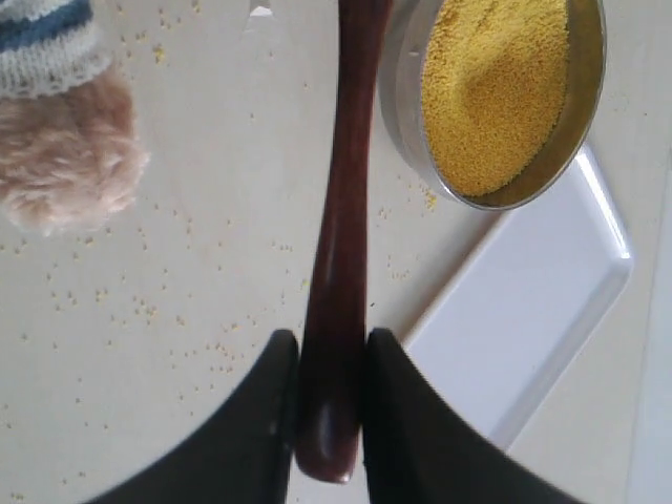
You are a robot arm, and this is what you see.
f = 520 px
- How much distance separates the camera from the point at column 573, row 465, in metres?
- Its depth is about 0.568 metres.
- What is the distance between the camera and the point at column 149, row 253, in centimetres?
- Maybe 26.1 centimetres.
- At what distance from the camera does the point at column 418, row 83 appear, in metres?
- Close to 0.241 metres.
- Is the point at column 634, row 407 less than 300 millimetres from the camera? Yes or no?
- No.
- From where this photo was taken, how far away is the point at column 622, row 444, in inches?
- 24.4 inches from the camera.
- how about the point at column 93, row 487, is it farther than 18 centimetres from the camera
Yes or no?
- Yes.
